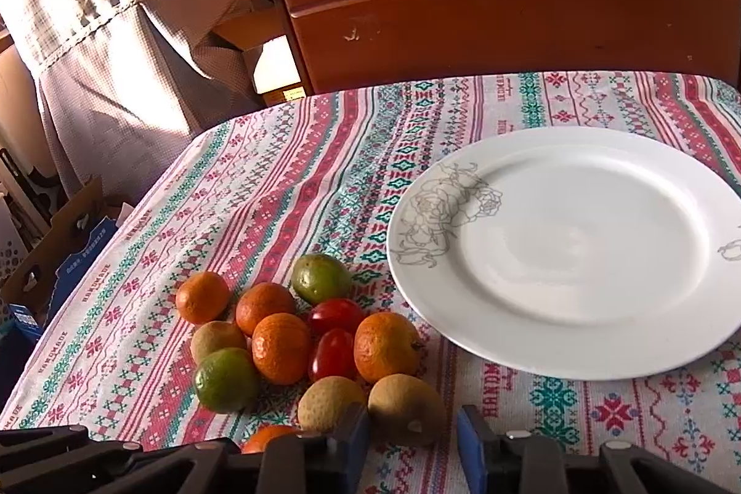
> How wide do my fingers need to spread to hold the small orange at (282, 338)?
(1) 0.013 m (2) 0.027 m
2
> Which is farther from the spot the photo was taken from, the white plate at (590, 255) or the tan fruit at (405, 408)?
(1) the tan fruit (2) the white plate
2
